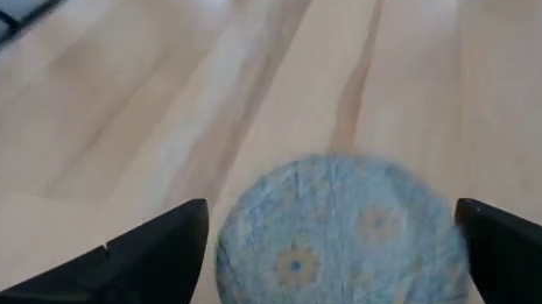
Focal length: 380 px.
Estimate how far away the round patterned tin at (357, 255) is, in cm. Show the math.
True size ≈ 5.8 cm
Endpoints: (216, 255), (466, 255)
Size in pixels = 466 - 216 = 250 px
Distance from the camera = focal length × true size / size in pixels = 380 × 5.8 / 250 = 8.8 cm
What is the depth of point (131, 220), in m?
0.147
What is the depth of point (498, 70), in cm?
19.3
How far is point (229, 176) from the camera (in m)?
0.159
